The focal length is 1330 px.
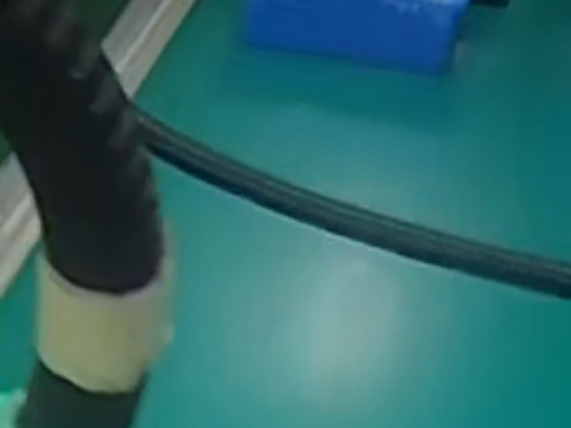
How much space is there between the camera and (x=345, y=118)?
80.1 cm

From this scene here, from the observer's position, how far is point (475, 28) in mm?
876

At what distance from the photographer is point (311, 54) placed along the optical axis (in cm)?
82.3

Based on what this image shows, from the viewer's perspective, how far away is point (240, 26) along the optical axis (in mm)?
840

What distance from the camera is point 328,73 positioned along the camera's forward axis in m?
0.812

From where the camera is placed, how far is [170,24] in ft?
2.923

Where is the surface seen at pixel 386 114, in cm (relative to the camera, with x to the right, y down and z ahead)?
(6.1, -6.1, 80.6)

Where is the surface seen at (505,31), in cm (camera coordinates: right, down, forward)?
(15.3, -12.7, 91.5)

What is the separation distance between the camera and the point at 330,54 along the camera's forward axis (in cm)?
82.2

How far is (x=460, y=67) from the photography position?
2.851 feet

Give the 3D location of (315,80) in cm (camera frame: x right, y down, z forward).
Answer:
(1.8, -8.2, 81.1)

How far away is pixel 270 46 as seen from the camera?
834 millimetres
